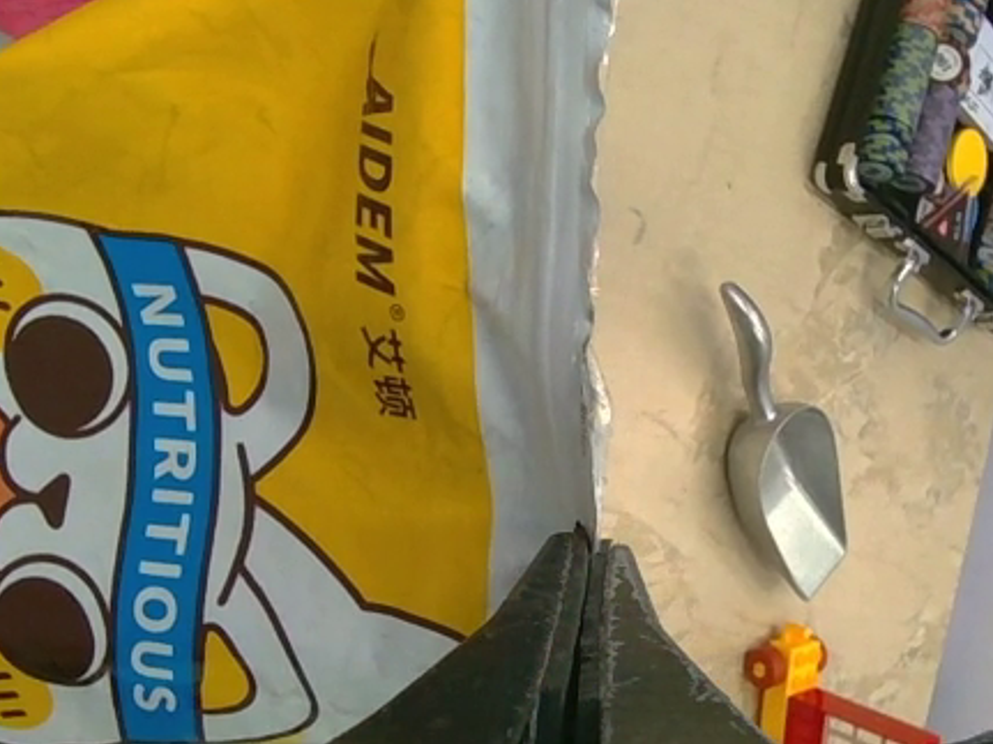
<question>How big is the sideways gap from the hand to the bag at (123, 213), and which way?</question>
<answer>left: 0.081 m</answer>
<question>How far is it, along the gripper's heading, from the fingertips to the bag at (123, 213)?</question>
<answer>~0.055 m</answer>
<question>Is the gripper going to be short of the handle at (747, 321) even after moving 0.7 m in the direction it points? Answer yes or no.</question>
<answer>no</answer>
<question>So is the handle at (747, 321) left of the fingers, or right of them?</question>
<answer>right</answer>
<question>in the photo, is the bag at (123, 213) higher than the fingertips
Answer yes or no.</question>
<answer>yes</answer>
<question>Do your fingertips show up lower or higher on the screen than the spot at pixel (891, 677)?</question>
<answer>higher</answer>
